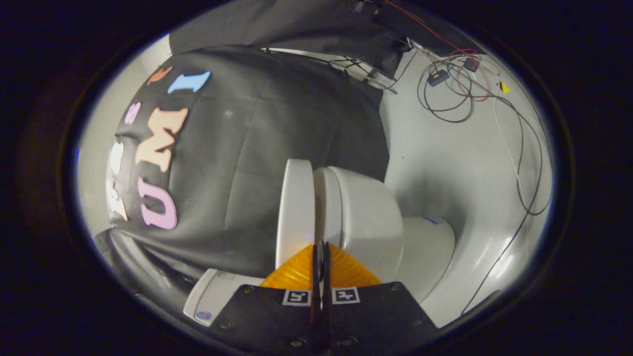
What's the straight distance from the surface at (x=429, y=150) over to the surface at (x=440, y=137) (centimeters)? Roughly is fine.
roughly 8 cm

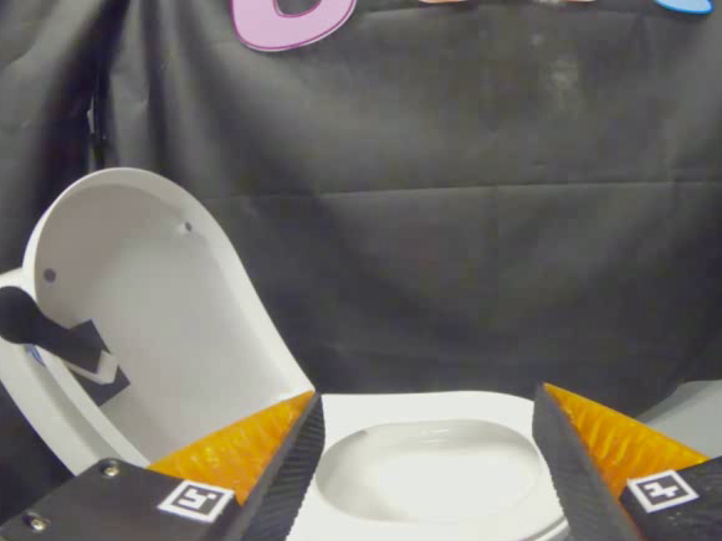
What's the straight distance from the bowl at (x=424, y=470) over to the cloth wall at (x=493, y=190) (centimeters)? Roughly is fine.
roughly 53 cm

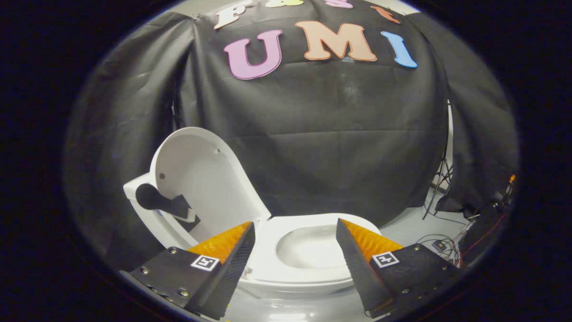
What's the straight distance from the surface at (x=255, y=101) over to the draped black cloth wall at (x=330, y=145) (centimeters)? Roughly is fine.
roughly 43 cm

